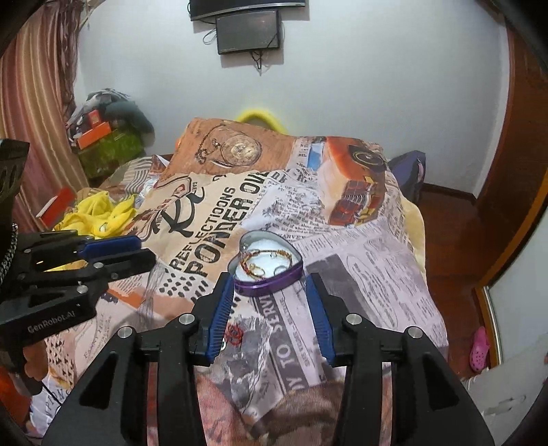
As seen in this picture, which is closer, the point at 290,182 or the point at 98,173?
the point at 290,182

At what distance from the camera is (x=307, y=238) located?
0.346m

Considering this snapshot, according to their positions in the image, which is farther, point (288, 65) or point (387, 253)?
point (288, 65)

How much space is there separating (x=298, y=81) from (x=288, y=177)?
1010 millimetres

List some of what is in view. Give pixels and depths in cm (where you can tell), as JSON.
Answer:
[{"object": "purple heart-shaped tin", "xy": [270, 286], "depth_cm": 26.5}, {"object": "yellow garment", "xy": [99, 214], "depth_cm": 55.3}, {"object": "dark screen", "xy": [248, 31]}]

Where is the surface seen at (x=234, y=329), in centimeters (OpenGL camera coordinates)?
(-4.0, -12.4, -23.1)

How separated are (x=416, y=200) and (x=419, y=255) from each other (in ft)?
3.383

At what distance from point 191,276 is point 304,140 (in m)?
0.705

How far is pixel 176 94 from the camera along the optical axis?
1238 millimetres

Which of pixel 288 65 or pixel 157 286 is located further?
pixel 288 65

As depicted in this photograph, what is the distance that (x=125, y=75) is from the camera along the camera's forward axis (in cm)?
109.7

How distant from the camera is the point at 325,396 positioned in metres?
0.155

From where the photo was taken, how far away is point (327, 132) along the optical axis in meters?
1.310

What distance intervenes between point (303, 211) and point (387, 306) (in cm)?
22.2

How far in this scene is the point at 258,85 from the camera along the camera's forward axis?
3.817 feet

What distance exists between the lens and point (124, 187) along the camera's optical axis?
0.901 metres

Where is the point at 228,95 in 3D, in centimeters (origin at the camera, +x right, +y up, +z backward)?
(-26.2, 89.6, -123.3)

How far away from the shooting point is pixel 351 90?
42.17 inches
